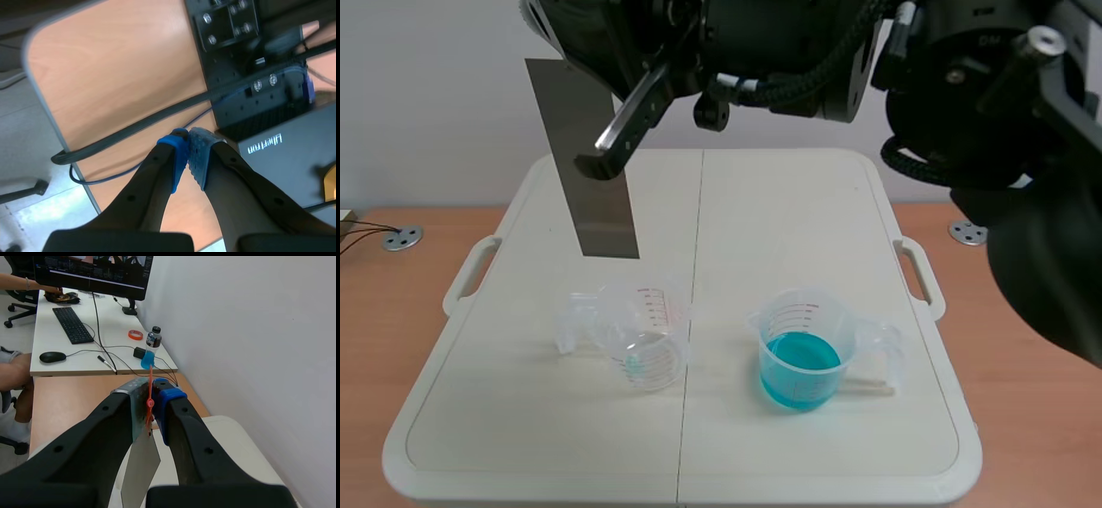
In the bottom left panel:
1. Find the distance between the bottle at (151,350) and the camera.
1028 mm.
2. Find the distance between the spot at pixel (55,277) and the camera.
1093 mm.
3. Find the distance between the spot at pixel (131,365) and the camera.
1055 mm.
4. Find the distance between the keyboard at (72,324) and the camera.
1167 mm.
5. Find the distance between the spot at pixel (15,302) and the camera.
2498 mm.
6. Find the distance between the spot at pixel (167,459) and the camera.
468 mm.
